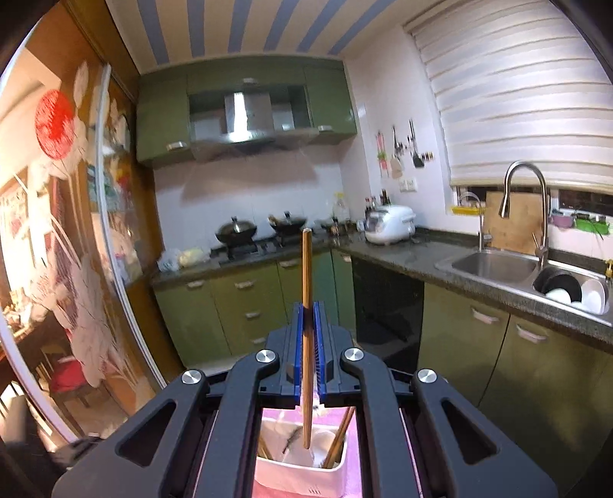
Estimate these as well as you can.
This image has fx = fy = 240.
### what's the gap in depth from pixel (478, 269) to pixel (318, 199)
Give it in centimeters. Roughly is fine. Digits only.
139

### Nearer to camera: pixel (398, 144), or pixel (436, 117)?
pixel (436, 117)

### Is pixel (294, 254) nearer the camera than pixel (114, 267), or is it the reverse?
pixel (114, 267)

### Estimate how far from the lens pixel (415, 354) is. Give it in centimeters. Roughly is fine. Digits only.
97

